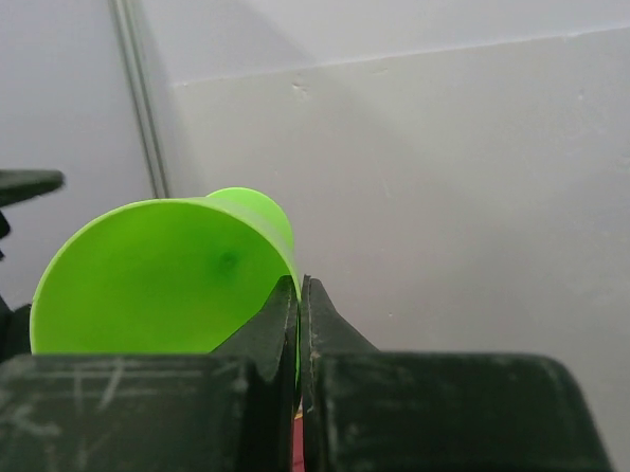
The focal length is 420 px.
- lens-to-pixel (325,188) distance: 60.4 cm
- lens-to-pixel (563,2) distance: 37.7 cm
- lens-to-pixel (365,255) distance: 60.0 cm
- lens-to-pixel (398,140) distance: 51.5 cm
- lens-to-pixel (247,100) distance: 64.0 cm
- lens-to-pixel (594,132) distance: 39.4 cm
- 3D dist pixel (247,100) to pixel (365,255): 30.0 cm
- pixel (478,304) distance to camera: 52.0 cm
